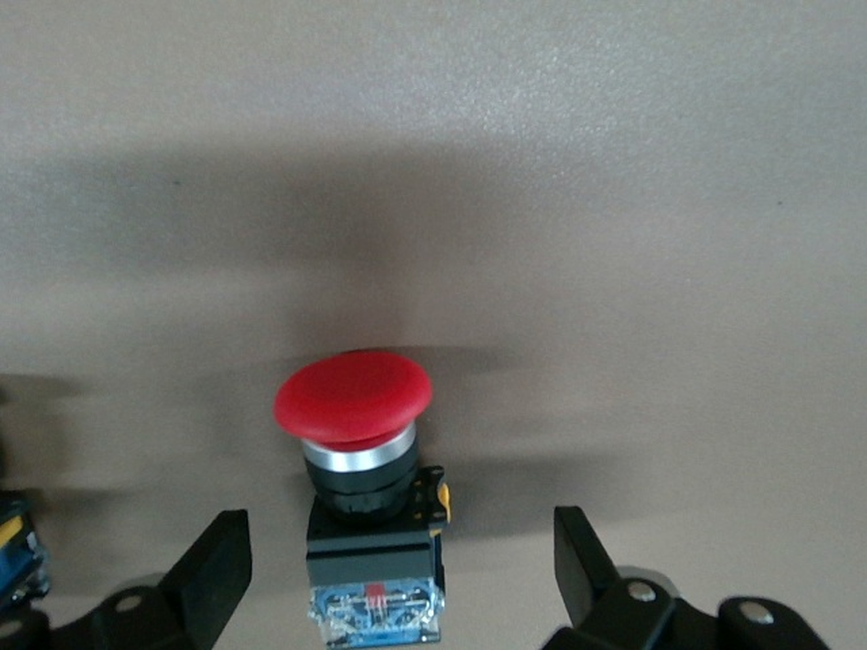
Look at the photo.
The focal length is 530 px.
What's the z-distance of the red button from the camera? I need it in cm.
12.9
How wide do my fingers need to spread to hold the red button? I need it in cm.
4.0
